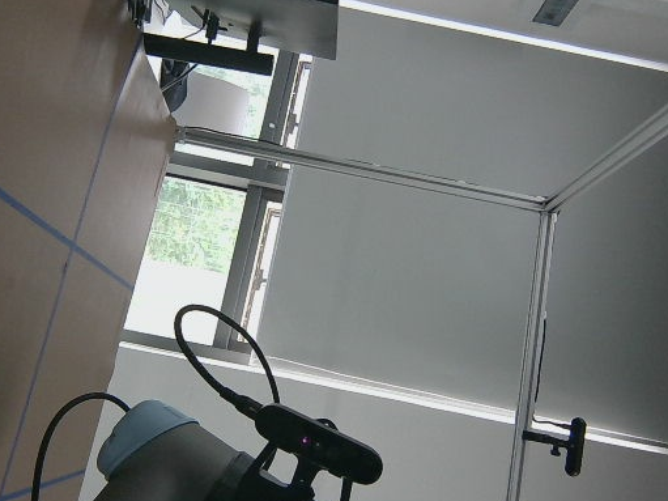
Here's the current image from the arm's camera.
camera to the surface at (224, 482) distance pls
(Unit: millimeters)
Approximately 476 mm
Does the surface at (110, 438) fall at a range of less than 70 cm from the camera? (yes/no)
Yes
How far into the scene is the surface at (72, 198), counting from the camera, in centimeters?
Approximately 93.6 cm
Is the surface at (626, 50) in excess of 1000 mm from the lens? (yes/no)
Yes
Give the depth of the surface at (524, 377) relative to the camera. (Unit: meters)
Approximately 1.351 m
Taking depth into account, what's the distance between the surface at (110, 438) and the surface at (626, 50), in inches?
Approximately 122.1 in
